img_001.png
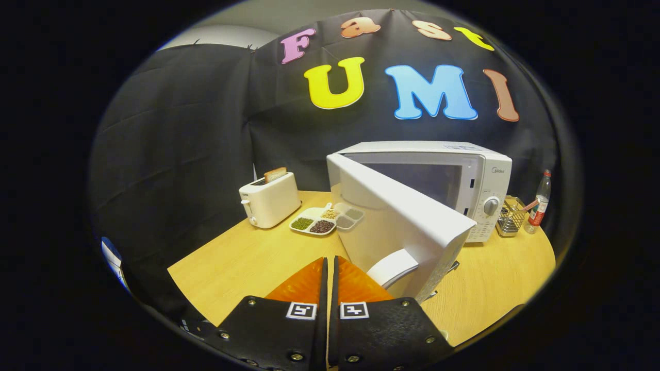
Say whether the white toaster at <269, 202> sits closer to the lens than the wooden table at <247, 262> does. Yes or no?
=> no
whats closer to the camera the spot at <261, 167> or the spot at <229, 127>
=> the spot at <229, 127>
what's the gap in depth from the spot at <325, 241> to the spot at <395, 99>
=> approximately 12.5 centimeters
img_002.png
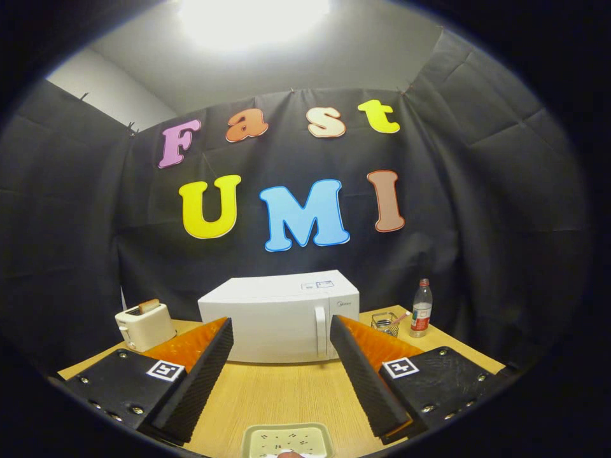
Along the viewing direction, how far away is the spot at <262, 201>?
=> approximately 85.9 centimeters
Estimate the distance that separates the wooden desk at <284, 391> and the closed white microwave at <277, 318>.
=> approximately 20.5 centimeters
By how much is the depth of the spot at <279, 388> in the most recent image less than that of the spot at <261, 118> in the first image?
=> 49.1 centimeters
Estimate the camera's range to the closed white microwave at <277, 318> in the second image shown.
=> approximately 43.0 centimeters
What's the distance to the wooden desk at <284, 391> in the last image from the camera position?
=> approximately 31.2 centimeters
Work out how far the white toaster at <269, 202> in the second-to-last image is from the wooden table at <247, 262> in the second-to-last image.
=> approximately 23.1 centimeters
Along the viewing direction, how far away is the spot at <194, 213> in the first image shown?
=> approximately 61.5 centimeters
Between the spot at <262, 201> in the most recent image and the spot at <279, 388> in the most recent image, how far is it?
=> approximately 76.6 centimeters
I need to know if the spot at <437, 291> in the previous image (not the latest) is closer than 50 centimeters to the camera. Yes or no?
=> yes
